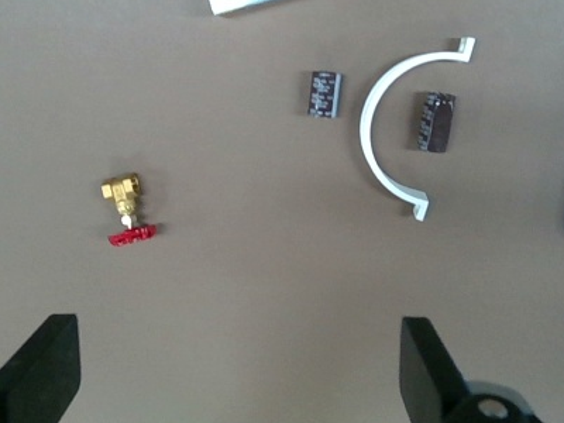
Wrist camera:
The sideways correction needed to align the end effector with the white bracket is 16 centimetres right.
